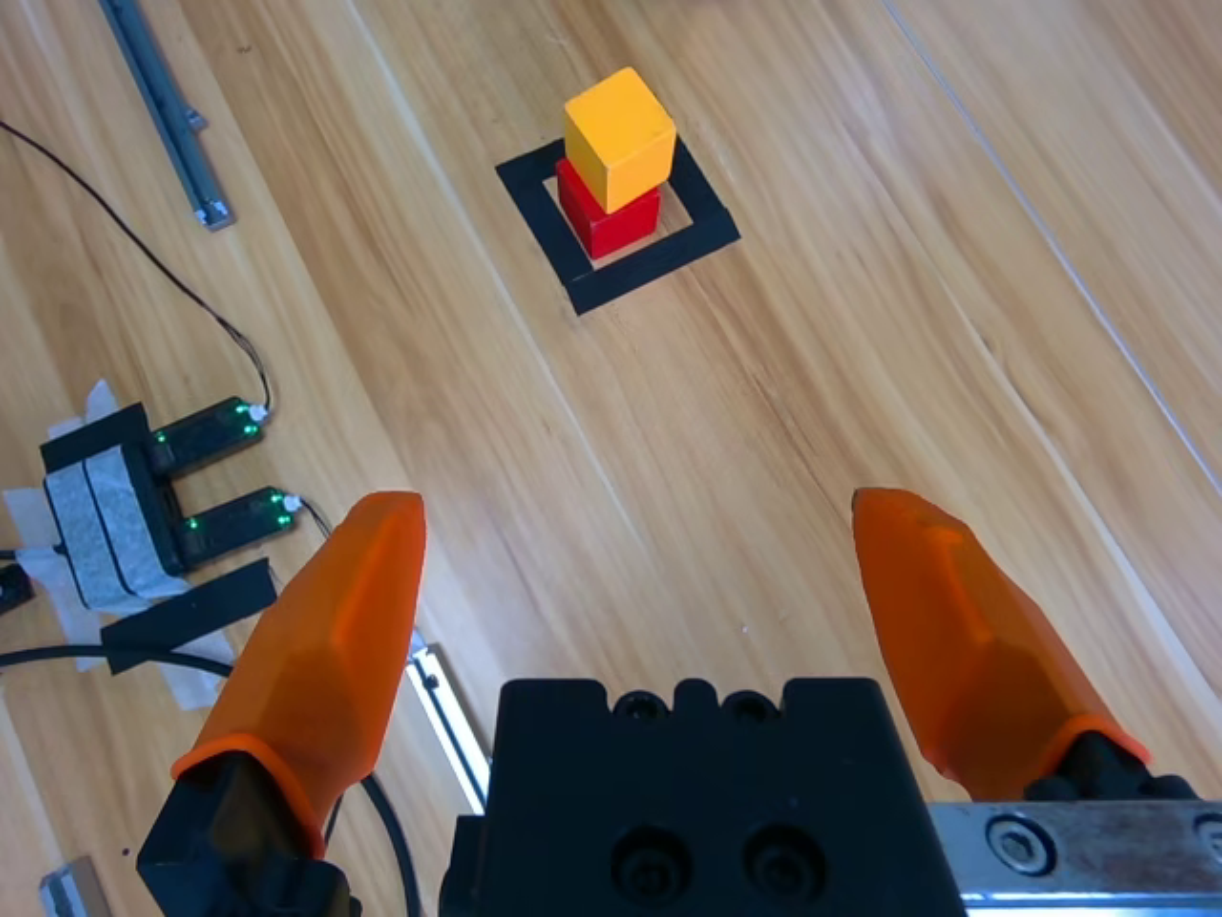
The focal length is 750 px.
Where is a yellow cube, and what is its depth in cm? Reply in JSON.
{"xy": [617, 125], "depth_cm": 33.8}
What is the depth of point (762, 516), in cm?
38.7
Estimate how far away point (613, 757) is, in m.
0.074
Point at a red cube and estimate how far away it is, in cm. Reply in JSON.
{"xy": [604, 234], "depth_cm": 39.2}
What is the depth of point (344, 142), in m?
0.423
